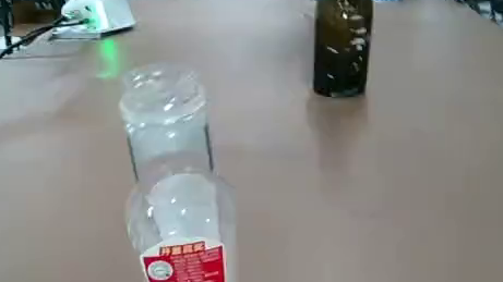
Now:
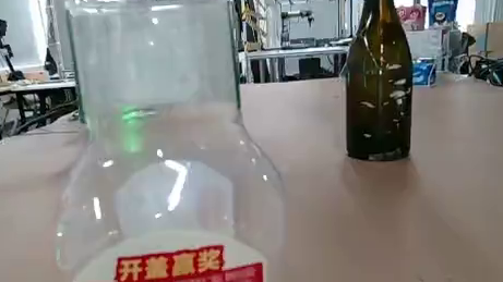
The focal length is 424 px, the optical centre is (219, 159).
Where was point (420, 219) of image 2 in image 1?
[362, 159]
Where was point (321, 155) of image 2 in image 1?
[290, 90]
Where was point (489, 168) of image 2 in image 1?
[426, 107]
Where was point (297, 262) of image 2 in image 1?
[268, 199]
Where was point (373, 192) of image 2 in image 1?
[330, 131]
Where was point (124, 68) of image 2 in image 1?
[180, 157]
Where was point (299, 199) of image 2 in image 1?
[271, 139]
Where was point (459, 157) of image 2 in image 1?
[405, 94]
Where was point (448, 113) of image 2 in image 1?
[407, 40]
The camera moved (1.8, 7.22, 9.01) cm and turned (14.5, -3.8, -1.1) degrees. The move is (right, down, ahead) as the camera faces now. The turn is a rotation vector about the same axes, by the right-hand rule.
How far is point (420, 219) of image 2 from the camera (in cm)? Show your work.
Same point in image 1: (362, 159)
Lens distortion: small
Corrected for the turn = (362, 159) rotated by (-14.5, 3.8, 1.1) degrees = (399, 273)
Parallax in y = 273 - 219 = 54 px
Pixels from centre = 273 - 159 = 114 px
Depth = (focal length * move down - pixels from centre * move ahead) / parallax = (424 * 7.22 - 114 * 9.01) / 54 = (3061.28 - 1027.14) / 54 = 2034.14 / 54 = 37.7 cm
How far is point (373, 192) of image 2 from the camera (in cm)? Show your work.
Same point in image 1: (330, 131)
Lens distortion: small
Corrected for the turn = (330, 131) rotated by (-14.5, 3.8, 1.1) degrees = (362, 242)
Parallax in y = 242 - 192 = 50 px
Pixels from centre = 242 - 159 = 83 px
Depth = (focal length * move down - pixels from centre * move ahead) / parallax = (424 * 7.22 - 83 * 9.01) / 50 = (3061.28 - 747.83) / 50 = 2313.45 / 50 = 46.3 cm
